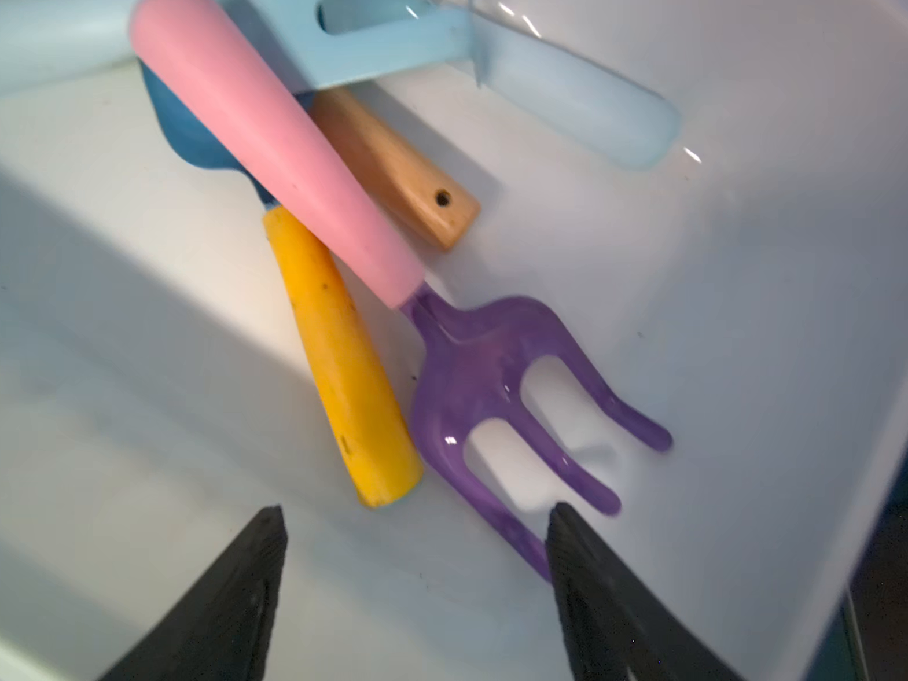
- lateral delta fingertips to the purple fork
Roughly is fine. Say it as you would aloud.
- three centimetres right
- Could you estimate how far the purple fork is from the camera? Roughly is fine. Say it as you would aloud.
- fifteen centimetres
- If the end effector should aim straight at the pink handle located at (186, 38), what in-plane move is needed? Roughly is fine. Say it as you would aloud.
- six centimetres left / ten centimetres up
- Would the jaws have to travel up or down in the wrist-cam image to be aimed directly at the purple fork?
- up
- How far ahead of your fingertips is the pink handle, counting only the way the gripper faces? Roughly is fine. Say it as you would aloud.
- six centimetres
